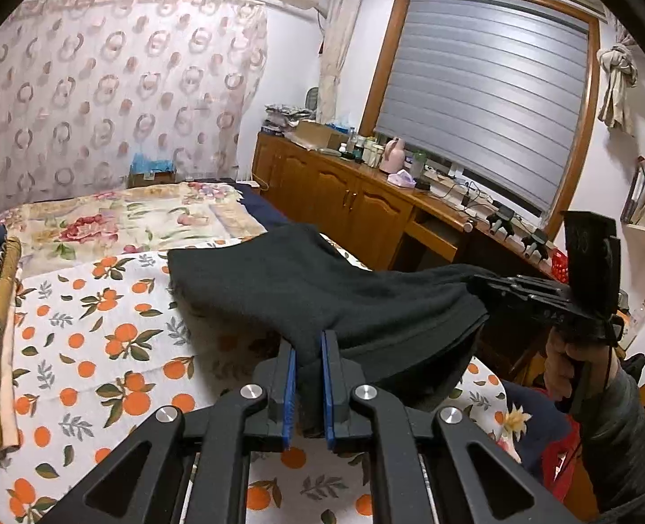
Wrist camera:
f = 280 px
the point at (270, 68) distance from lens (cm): 175
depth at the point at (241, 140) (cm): 197
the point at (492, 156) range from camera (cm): 133
